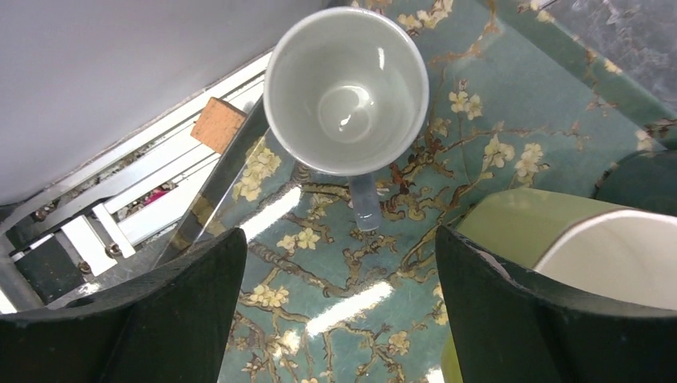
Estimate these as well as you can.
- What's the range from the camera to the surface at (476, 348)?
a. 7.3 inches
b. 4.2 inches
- b
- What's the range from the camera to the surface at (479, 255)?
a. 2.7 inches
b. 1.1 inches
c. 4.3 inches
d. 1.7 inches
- c
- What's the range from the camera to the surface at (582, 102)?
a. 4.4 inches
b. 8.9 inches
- b
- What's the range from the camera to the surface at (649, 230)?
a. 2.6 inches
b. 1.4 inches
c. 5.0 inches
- c
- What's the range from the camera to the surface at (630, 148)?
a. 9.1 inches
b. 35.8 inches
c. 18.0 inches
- a
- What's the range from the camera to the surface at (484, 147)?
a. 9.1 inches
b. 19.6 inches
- a
